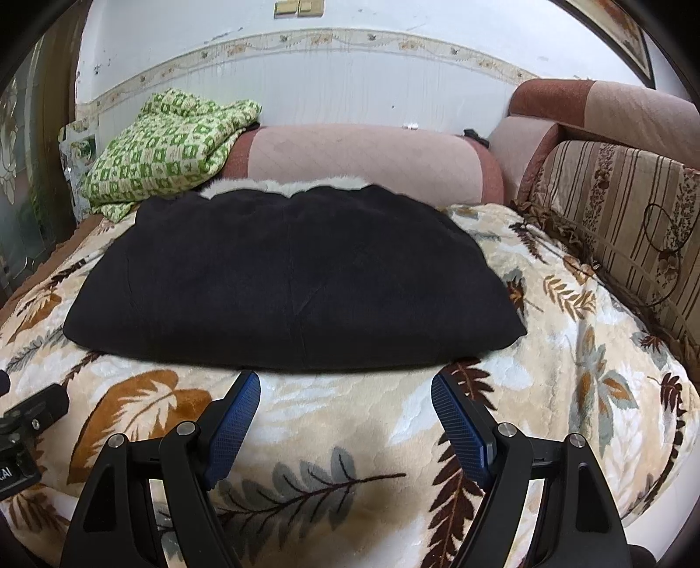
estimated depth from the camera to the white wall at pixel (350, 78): 67.6 centimetres
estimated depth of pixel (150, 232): 22.8 centimetres
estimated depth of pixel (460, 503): 12.6 centimetres
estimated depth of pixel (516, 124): 64.2 centimetres
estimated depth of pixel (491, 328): 20.7 centimetres
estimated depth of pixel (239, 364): 20.7 centimetres
